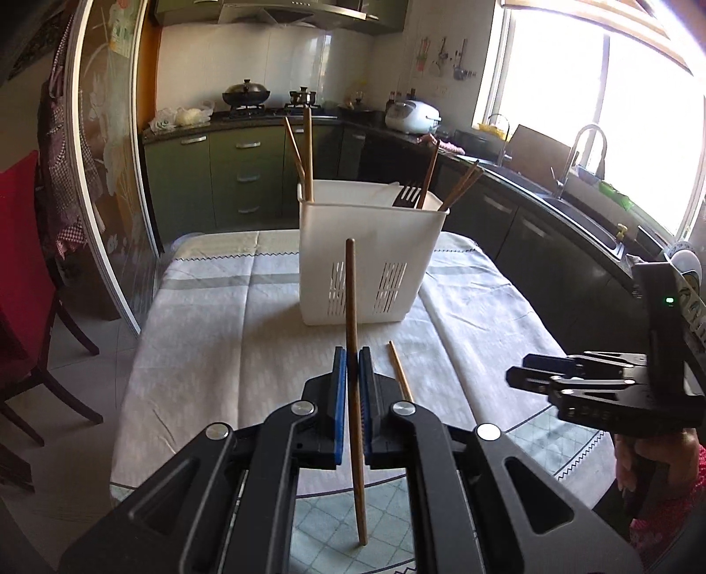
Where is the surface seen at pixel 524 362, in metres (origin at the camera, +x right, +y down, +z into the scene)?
(0.164, 0.069, 0.211)

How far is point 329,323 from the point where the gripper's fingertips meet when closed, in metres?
0.195

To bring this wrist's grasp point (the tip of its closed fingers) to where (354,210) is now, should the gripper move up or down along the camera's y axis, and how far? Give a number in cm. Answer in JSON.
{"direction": "up", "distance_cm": 10.1}

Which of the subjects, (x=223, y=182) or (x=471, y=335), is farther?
(x=223, y=182)

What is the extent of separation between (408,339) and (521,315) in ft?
0.722

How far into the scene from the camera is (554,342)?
0.347 meters

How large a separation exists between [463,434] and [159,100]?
7.382ft

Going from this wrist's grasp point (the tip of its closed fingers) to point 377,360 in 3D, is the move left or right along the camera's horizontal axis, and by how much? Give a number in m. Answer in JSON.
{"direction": "right", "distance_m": 0.030}

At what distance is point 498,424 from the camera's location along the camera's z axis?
0.239 m

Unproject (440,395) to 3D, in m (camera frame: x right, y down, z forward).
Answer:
(0.096, 0.115, 0.267)

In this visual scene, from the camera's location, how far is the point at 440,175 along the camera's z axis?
1.049 meters

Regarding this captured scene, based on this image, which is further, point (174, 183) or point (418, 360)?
point (174, 183)

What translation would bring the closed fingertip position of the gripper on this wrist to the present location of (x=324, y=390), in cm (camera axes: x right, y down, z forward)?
(-0.9, 0.2, -3.7)

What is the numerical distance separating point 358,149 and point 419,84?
2.560 feet

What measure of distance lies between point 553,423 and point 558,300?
0.647 metres

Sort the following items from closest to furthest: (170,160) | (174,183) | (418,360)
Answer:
(418,360), (170,160), (174,183)

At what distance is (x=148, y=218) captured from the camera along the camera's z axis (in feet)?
3.992

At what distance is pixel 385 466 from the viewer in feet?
0.222

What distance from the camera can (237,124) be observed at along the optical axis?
1250 mm

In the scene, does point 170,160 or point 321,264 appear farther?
point 170,160

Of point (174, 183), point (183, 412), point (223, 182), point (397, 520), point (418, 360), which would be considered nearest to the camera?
point (397, 520)

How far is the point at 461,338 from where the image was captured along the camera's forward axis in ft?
1.086

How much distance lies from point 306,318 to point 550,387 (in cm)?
25.8

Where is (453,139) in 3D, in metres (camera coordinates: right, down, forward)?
(0.576, -0.838, 1.282)

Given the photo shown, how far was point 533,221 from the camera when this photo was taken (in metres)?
0.734

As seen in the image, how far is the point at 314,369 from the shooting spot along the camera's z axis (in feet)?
0.903

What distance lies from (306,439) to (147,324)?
323mm
